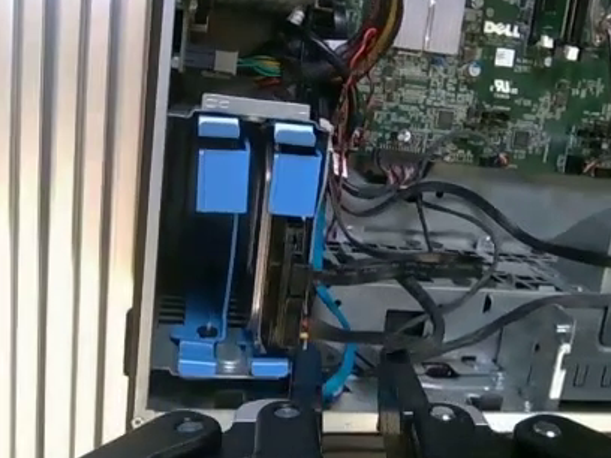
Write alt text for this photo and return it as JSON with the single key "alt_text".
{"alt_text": "Inside of an open Dell computer, with blue plastic drive holders, black cables and a green circuit board, and a black gripper at the bottom edge."}

i need the depth for the disk @ [289, 259]
Give it in cm. Just the number.
26.1

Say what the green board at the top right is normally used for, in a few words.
connecting the computer's components

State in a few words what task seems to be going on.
servicing or disassembling a computer

The spot at pixel [210, 259]: less than 70 cm from camera? Return a boolean.
True

